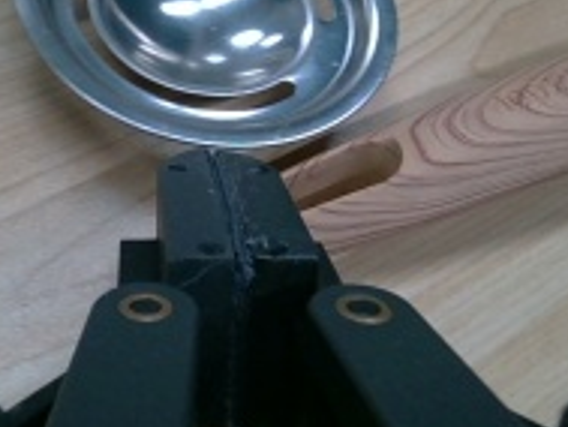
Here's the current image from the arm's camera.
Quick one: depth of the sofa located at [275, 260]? sofa not visible
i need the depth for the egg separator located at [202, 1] 4.8 inches
